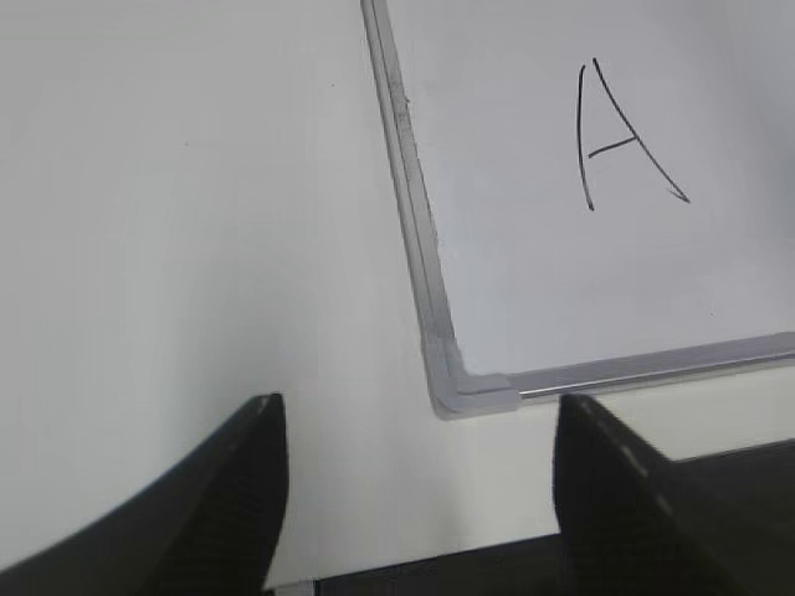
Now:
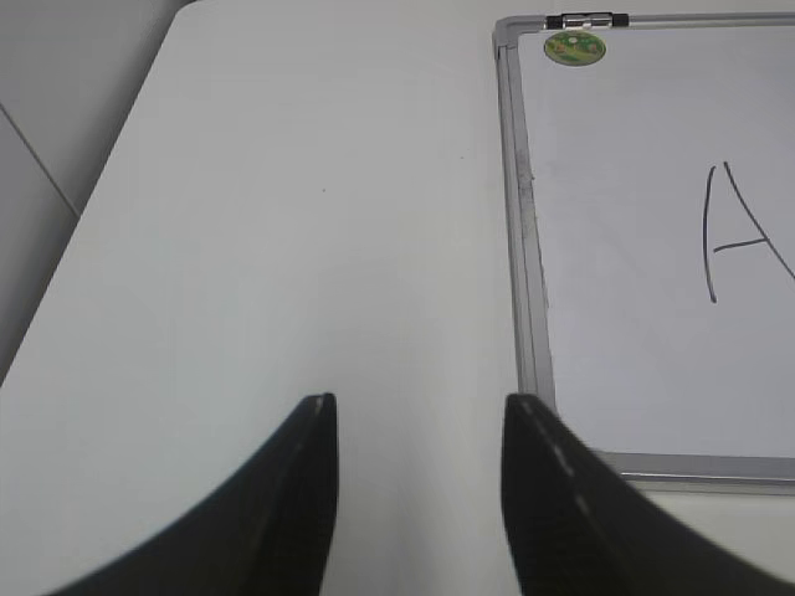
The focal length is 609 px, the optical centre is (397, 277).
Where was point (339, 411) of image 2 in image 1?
[246, 386]
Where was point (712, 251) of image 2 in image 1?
[587, 157]
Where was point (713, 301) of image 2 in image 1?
[591, 208]
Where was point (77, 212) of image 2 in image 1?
out of view
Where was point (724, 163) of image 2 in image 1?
[594, 60]
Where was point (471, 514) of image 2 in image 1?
[389, 462]
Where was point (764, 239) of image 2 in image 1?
[635, 137]
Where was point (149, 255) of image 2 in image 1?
[5, 250]
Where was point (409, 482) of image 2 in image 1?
[326, 443]
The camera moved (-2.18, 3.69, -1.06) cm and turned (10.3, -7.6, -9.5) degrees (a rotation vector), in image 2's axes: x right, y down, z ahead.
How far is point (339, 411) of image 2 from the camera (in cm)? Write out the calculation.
In image 1: (246, 386)
Lens distortion: small
Corrected for the turn = (246, 386) rotated by (-10.3, 7.6, 9.5) degrees = (299, 478)
Parallax in y = 478 − 411 = 67 px
Pixels from centre = 478 − 277 = 201 px
Depth = (focal length × move down − pixels from centre × move ahead) / parallax = (609 × 3.69 − 201 × (-1.06)) / 67 = (2247.21 − (-213.06)) / 67 = 2460.27 / 67 = 36.7 cm
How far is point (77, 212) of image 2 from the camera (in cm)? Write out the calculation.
In image 1: out of view, so can't triangulate
Estimated depth ≈ 52.5 cm
